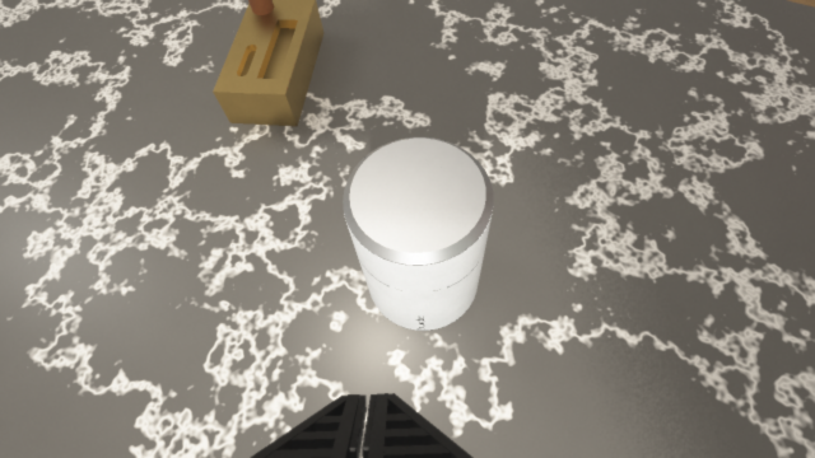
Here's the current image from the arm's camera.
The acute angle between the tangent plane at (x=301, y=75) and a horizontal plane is 90°.
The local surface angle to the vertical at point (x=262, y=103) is 0°.
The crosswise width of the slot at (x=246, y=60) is 9 millimetres.
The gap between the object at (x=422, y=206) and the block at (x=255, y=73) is 136 millimetres.
